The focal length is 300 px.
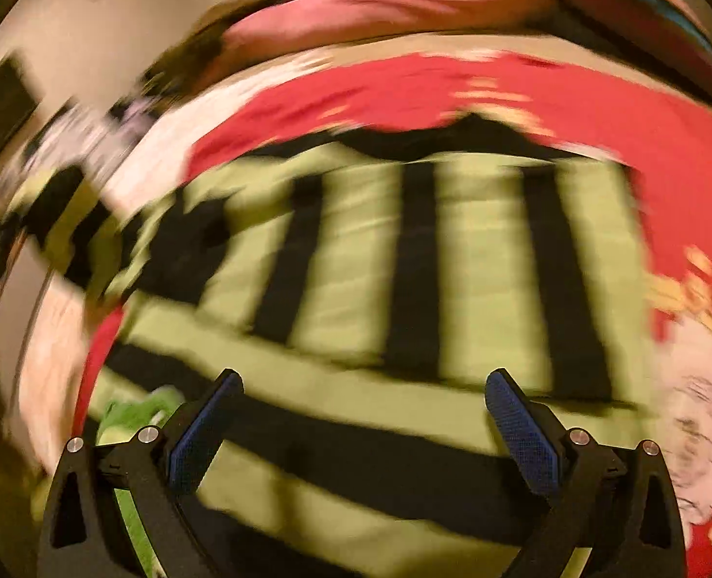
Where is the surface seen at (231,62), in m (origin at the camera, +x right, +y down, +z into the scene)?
(-0.399, -0.720, 0.686)

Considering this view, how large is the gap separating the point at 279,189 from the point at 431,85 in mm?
221

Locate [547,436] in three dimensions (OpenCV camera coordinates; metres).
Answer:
(0.053, 0.041, 0.064)

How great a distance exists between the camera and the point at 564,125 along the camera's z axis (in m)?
0.202

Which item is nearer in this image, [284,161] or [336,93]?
[284,161]

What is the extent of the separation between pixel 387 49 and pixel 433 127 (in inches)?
14.66

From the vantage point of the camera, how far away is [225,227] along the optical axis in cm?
22.7

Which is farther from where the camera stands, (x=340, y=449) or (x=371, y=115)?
(x=371, y=115)

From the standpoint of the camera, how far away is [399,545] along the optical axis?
9.2 centimetres

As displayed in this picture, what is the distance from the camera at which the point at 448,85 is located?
0.888 ft

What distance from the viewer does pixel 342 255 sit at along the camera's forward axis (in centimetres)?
18.5

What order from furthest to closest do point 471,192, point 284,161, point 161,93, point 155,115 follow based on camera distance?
point 161,93 → point 155,115 → point 284,161 → point 471,192

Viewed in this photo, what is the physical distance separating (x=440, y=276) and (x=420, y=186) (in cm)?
6.8

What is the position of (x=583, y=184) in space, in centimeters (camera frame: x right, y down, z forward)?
(15.4, -7.1, 15.0)

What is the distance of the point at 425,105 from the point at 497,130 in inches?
3.98

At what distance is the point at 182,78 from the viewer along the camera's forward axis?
2.248ft

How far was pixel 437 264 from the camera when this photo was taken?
165 mm

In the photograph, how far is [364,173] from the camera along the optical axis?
0.207 metres

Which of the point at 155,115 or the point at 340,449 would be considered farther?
the point at 155,115

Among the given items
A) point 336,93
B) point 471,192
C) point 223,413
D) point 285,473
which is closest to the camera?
point 223,413

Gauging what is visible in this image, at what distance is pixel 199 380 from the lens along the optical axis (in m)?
0.172

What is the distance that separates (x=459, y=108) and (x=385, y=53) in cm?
31.7

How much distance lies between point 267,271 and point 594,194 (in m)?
0.231
